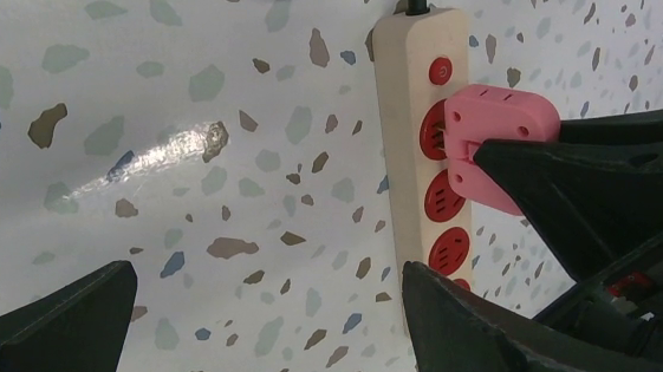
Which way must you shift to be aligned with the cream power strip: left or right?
Right.
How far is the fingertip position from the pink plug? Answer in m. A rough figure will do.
Approx. 0.15 m.
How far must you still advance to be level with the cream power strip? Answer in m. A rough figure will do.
Approx. 0.14 m.
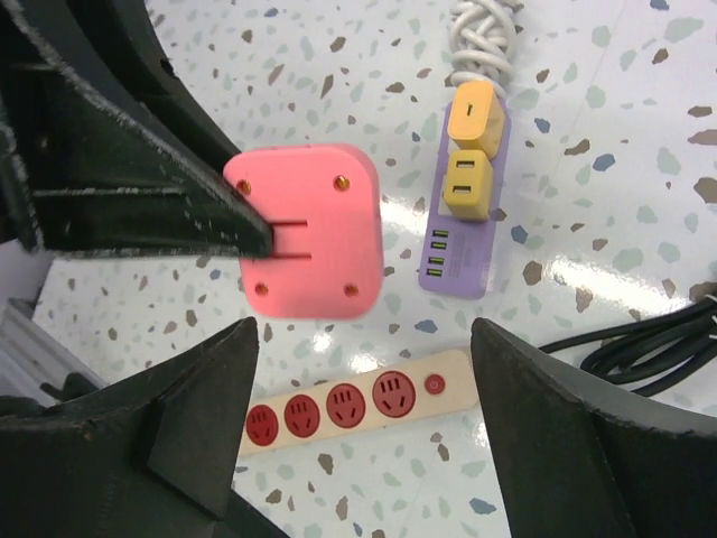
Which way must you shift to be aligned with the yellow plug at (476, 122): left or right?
Right.
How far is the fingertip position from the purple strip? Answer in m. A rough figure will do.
Approx. 0.21 m.
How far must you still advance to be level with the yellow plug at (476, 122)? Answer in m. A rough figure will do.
Approx. 0.19 m.
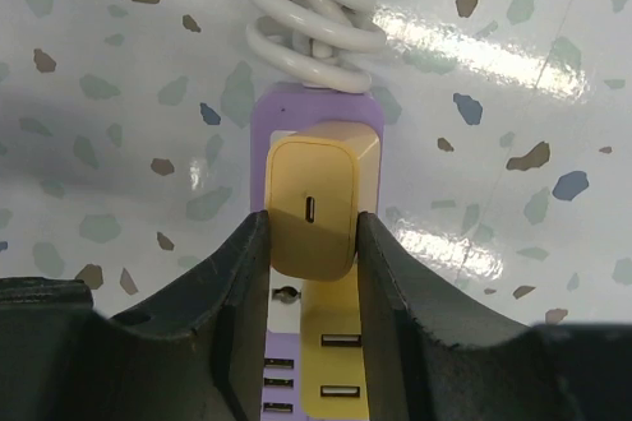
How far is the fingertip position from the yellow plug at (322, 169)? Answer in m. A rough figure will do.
Approx. 0.02 m.
